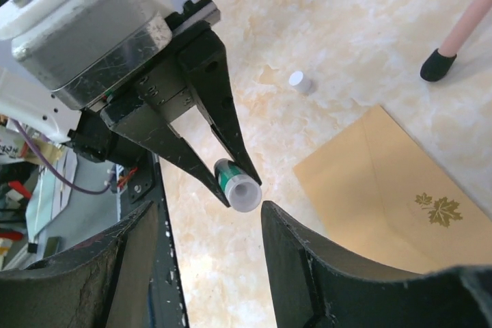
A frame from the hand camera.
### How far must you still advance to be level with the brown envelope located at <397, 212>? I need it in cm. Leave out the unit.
5.1

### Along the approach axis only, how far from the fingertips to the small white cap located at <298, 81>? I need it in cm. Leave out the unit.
22.2

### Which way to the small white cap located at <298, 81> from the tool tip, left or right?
right

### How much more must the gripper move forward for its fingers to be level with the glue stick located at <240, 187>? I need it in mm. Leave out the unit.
17

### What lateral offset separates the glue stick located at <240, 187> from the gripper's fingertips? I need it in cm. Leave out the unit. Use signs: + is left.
-1.7

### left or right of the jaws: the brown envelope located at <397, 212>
right

